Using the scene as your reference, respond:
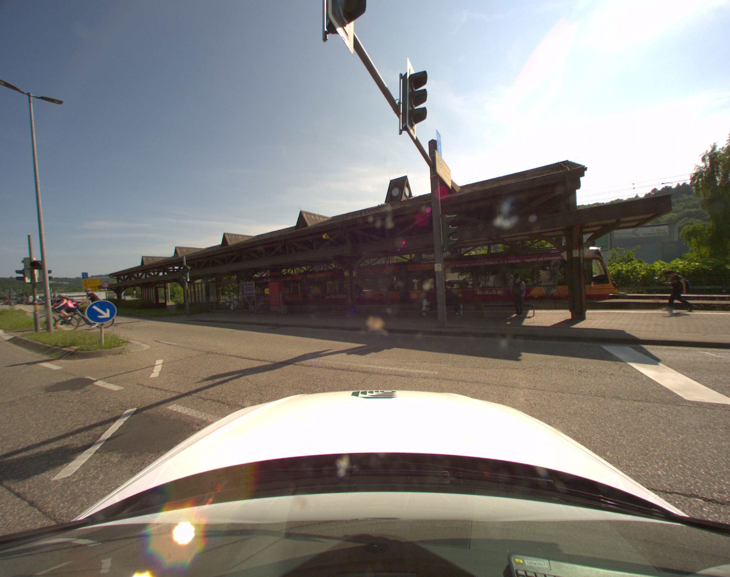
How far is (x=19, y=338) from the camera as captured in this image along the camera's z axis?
11.2m

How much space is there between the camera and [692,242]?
77.8 feet

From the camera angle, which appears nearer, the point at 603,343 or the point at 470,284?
the point at 603,343

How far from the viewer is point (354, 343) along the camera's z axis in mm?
7682

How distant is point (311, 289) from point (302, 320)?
14.9 meters

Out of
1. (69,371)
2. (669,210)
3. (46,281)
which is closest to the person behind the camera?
(69,371)

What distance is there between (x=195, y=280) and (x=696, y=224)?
45140mm

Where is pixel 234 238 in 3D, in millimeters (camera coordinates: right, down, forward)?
(-12437, -4419, 25091)

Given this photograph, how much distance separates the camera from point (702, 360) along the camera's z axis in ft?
16.2

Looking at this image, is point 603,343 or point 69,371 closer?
point 69,371

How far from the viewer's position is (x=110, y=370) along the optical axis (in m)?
5.73

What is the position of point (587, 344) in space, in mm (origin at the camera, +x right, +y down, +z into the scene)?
(5151, 1355, 6487)

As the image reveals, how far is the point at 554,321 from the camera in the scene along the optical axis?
30.8 ft

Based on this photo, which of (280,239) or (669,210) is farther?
(280,239)

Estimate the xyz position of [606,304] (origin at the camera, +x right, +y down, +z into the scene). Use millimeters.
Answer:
(12060, 912, 13948)

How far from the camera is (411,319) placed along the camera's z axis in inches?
455

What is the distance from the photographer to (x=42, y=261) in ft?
34.9

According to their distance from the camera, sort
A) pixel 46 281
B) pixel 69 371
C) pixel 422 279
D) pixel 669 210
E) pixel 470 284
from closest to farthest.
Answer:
pixel 69 371, pixel 669 210, pixel 46 281, pixel 470 284, pixel 422 279

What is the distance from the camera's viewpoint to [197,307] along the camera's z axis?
20506 millimetres

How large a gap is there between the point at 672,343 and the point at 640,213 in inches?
141

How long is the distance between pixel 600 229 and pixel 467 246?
4843mm

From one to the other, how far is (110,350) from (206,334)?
3263 millimetres

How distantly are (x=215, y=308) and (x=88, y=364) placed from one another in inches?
556
